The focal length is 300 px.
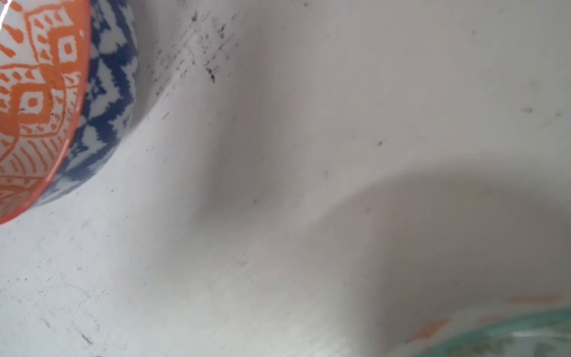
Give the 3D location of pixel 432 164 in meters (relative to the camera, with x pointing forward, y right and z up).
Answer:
(0.110, 0.050, 0.004)

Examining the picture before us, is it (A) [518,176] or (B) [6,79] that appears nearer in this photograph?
(A) [518,176]

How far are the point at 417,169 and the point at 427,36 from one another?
4.2 centimetres

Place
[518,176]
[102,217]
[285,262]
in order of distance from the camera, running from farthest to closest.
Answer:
[102,217]
[285,262]
[518,176]

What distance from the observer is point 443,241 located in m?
0.110

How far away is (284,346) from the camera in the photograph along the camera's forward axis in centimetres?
12.6

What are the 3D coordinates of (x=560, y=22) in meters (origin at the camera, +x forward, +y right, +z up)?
(0.101, 0.082, 0.043)

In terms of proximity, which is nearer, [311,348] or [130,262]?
[311,348]

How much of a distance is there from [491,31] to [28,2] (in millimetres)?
192

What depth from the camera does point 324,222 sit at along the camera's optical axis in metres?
0.120

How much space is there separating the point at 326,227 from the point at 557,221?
0.072 m

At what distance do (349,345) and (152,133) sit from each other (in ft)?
0.401

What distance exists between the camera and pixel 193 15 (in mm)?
132

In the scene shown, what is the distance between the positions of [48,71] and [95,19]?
7.7 cm

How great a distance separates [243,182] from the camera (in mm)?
128

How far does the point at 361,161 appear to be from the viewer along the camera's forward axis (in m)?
0.116

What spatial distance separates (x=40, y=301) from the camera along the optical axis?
16.1 cm

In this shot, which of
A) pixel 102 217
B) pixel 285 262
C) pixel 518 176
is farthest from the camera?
pixel 102 217

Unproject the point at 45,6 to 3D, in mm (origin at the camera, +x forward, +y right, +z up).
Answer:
(138, -113, 75)

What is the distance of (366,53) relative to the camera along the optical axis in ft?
0.375

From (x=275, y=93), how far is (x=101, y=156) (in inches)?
2.83

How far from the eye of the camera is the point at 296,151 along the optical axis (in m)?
0.122

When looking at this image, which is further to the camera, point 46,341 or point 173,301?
point 46,341
